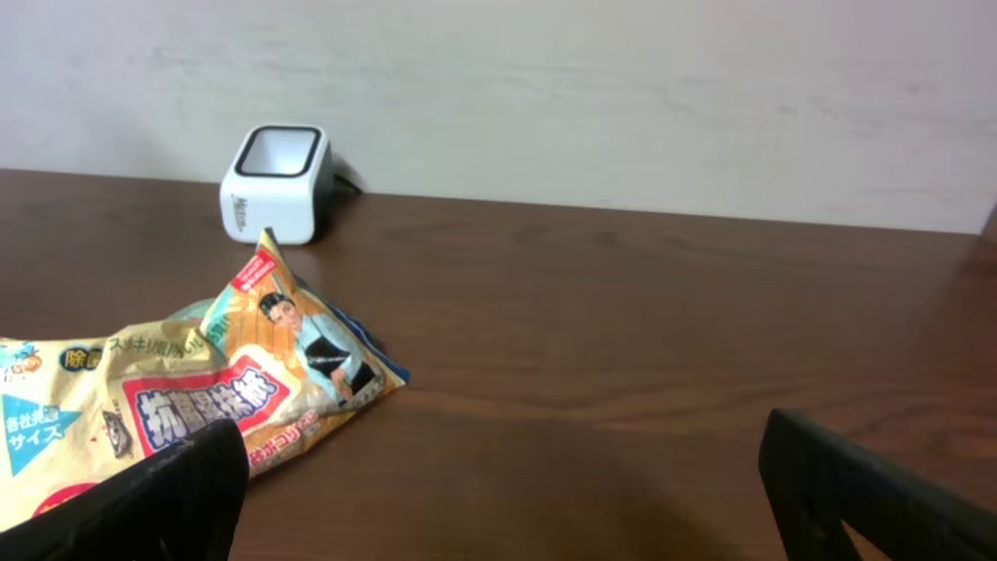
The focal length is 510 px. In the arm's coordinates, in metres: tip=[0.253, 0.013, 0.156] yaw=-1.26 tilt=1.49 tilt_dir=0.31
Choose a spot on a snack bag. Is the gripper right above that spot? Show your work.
Snack bag: at (278, 366)
Spot straight below the gripper: below the picture
Error right in the picture ~ -0.118 m
Error up in the picture ~ 0.153 m
Picture right, in the arm's axes = (cos(yaw), sin(yaw)) = (cos(-1.26), sin(-1.26)) = (0.306, -0.952)
Picture up, in the arm's axes = (-sin(yaw), cos(yaw)) = (0.952, 0.306)
Move = error right * picture right + error up * picture up = -0.118 * (0.306, -0.952) + 0.153 * (0.952, 0.306) = (0.110, 0.159) m
New position = tip + move = (0.253, 0.013) + (0.110, 0.159) = (0.363, 0.172) m
Distance to move = sqrt(0.110**2 + 0.159**2) = 0.193 m
Lined up (within 0.02 m)? 0.193 >= 0.02, so no
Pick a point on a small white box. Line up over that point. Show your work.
Small white box: at (274, 194)
Spot straight below the gripper: below the picture
Error right in the picture ~ -0.201 m
Error up in the picture ~ 0.373 m
Picture right, in the arm's axes = (cos(yaw), sin(yaw)) = (cos(-1.26), sin(-1.26)) = (0.306, -0.952)
Picture up, in the arm's axes = (-sin(yaw), cos(yaw)) = (0.952, 0.306)
Move = error right * picture right + error up * picture up = -0.201 * (0.306, -0.952) + 0.373 * (0.952, 0.306) = (0.294, 0.305) m
New position = tip + move = (0.253, 0.013) + (0.294, 0.305) = (0.547, 0.318) m
Distance to move = sqrt(0.294**2 + 0.305**2) = 0.424 m
Lined up already (within 0.02 m)? 0.424 >= 0.02, so no
